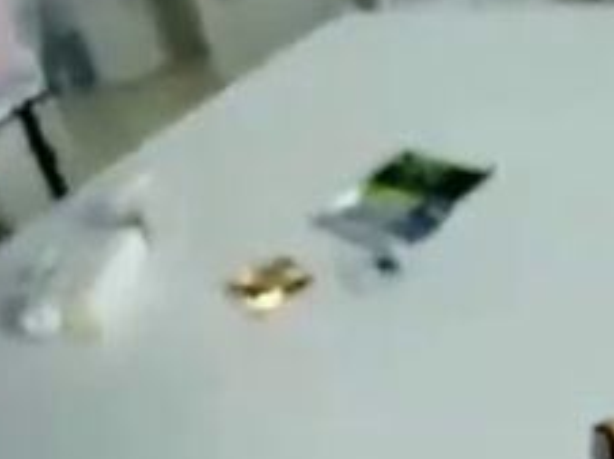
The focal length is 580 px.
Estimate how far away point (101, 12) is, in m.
3.862
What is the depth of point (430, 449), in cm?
29.6
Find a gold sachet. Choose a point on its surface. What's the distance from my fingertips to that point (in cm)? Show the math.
Where the fingertips would meet: at (308, 392), depth ≈ 12.8 cm
Gold sachet: at (267, 283), depth ≈ 48.4 cm
Ahead = object depth − fingertip depth = 48.4 − 12.8 = 35.6 cm
Right of the fingertips ≈ -0.5 cm
Down from the fingertips ≈ 5.2 cm
Straight-line distance = √(ahead² + right² + down²) = √(35.6² + (-0.5)² + 5.2²) = 36.0 cm
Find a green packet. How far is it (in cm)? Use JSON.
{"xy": [400, 196], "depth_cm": 54.9}
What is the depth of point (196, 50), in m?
3.996
